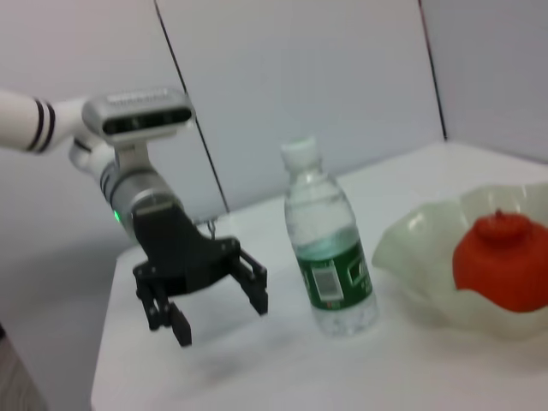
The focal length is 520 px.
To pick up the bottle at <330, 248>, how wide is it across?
about 5.8 cm
